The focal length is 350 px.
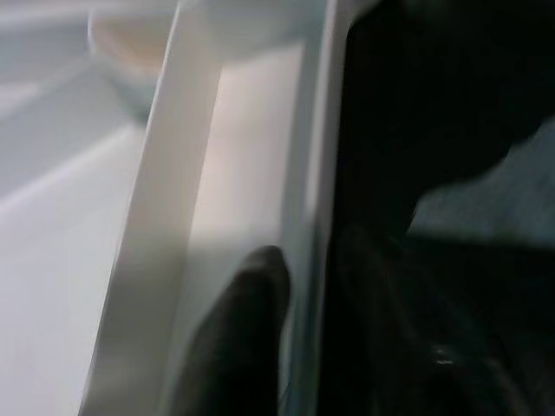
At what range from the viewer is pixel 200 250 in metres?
0.142

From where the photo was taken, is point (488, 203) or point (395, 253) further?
point (488, 203)

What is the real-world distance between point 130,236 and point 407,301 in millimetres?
92

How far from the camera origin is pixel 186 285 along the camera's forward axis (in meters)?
0.136

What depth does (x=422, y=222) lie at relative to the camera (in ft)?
0.363

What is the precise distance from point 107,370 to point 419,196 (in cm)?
10.9

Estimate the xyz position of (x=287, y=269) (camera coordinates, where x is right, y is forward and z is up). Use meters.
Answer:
(0.002, 0.095, -0.017)

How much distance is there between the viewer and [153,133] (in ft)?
0.439

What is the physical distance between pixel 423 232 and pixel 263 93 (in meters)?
0.097

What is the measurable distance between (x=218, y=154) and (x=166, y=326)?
0.075 m

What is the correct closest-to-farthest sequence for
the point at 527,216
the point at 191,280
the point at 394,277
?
the point at 394,277 < the point at 527,216 < the point at 191,280

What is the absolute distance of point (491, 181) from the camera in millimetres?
109

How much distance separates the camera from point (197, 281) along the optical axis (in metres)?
0.136

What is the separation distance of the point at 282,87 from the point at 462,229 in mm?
99

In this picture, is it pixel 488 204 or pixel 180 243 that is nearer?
pixel 488 204

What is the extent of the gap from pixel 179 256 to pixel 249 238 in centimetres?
2.9

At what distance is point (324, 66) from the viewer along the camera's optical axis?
12.9cm

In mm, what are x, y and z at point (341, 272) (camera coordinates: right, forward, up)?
(17, 97, -18)

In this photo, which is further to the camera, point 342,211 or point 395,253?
point 342,211

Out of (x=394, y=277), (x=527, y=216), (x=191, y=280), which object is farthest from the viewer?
(x=191, y=280)

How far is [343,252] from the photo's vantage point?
0.327 ft

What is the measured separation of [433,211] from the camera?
0.112 m

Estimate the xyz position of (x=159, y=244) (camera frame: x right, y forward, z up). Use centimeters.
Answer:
(-4.5, 12.9, -1.4)
